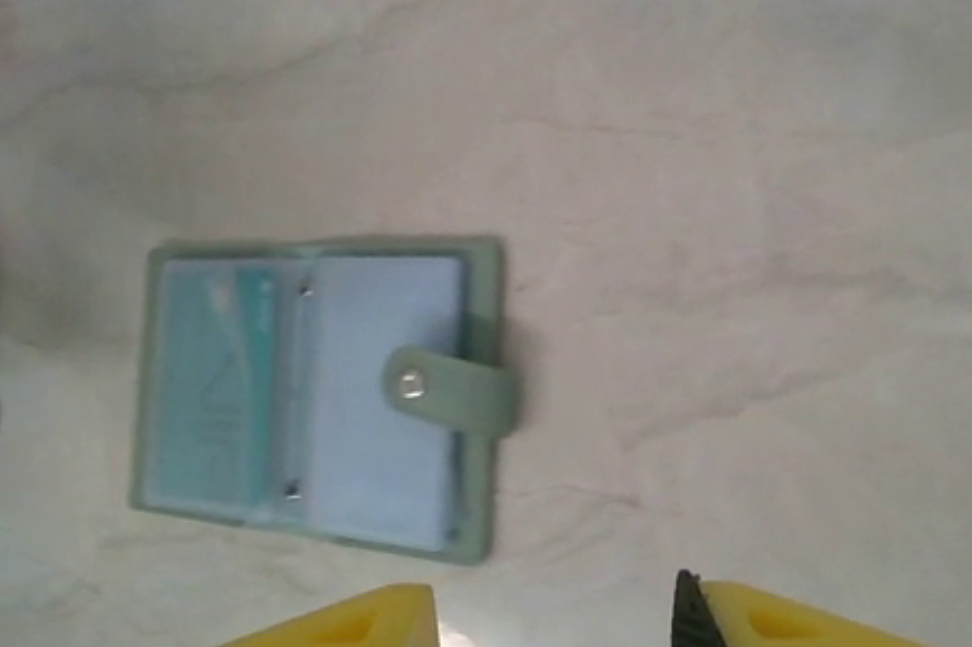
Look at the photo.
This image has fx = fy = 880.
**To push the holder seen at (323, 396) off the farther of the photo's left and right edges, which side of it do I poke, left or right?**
left

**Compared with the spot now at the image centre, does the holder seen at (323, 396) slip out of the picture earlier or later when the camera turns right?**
earlier

